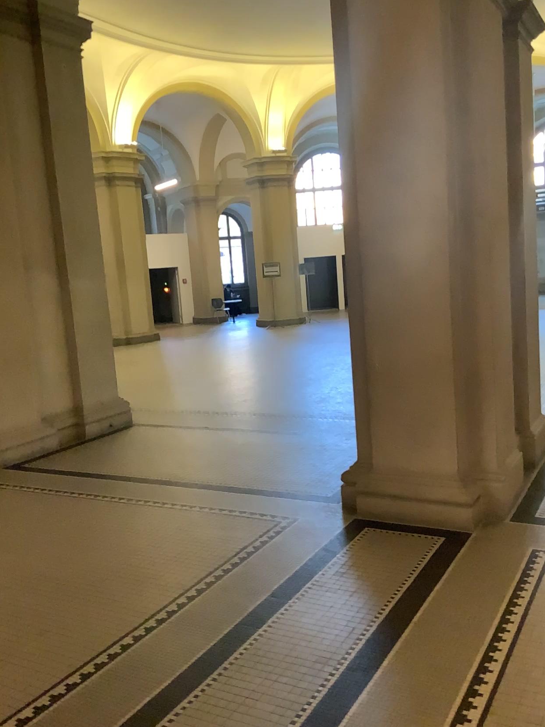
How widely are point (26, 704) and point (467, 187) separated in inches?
131

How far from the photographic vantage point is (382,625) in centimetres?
302

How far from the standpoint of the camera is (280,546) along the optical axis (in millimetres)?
3994

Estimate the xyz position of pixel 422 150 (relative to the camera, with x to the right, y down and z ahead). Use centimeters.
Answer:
(84, -120, 395)

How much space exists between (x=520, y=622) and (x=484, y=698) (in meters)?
0.58

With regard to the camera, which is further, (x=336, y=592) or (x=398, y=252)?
(x=398, y=252)

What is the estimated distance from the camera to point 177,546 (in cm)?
411

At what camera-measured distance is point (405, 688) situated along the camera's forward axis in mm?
2575

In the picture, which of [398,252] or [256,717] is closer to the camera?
[256,717]

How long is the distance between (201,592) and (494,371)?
2110mm

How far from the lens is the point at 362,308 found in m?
4.27

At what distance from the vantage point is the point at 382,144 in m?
4.04

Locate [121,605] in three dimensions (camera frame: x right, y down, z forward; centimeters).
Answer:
(-73, 117, 340)

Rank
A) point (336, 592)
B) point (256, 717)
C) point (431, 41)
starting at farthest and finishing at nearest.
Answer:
1. point (431, 41)
2. point (336, 592)
3. point (256, 717)

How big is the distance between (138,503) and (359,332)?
1.97 meters

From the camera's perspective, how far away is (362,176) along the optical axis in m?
4.12

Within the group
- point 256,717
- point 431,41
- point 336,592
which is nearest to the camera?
point 256,717

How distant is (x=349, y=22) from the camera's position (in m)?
4.01

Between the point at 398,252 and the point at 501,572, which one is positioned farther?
the point at 398,252

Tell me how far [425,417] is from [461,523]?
2.09ft

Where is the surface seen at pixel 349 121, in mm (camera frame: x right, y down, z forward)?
(454, -1432, 4121)

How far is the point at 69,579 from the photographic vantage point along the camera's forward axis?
12.3 feet

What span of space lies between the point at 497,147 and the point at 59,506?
3722mm
